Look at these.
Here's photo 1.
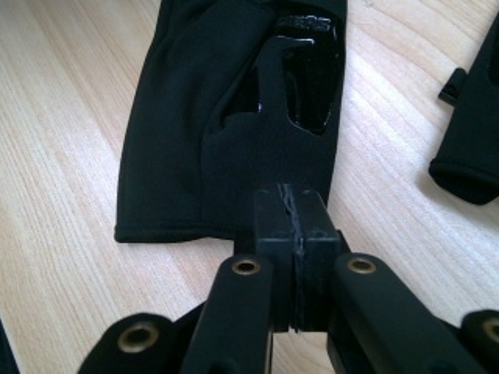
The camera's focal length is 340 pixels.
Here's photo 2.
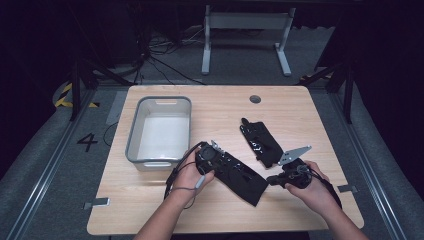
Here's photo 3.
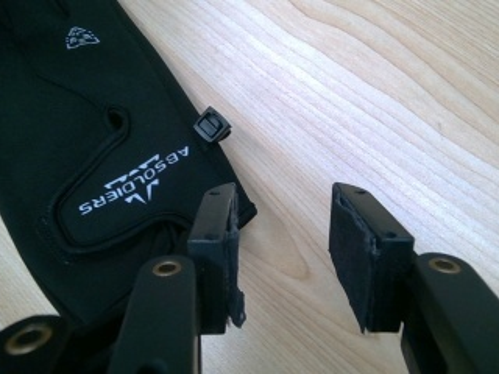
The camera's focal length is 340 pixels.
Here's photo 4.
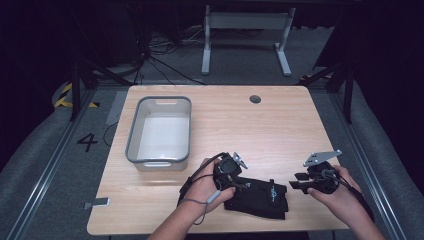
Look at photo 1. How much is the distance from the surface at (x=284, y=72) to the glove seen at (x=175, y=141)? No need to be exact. The glove seen at (x=175, y=141) lies at a distance from the surface at (x=284, y=72) of about 6 cm.
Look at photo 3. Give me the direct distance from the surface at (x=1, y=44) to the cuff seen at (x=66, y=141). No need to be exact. The Euclidean distance from the surface at (x=1, y=44) to the cuff seen at (x=66, y=141) measures 7 cm.
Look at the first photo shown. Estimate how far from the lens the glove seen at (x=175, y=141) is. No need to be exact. The range from the camera to the glove seen at (x=175, y=141) is 15 cm.
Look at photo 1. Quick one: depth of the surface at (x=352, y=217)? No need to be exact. Measured from the camera, the surface at (x=352, y=217) is 14 cm away.
